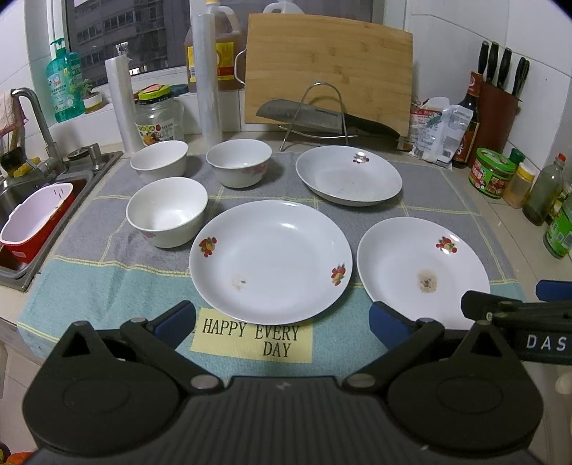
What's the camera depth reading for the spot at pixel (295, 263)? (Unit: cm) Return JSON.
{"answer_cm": 31.5}

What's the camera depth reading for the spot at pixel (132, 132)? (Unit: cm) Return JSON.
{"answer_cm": 52.3}

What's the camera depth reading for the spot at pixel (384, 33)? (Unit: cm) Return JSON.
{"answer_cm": 40.7}

